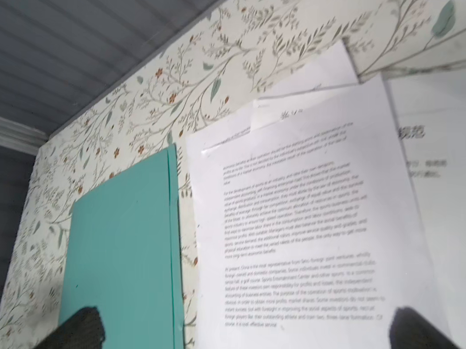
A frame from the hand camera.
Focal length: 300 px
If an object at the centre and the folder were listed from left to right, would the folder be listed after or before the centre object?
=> before
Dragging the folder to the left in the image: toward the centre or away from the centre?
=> away from the centre
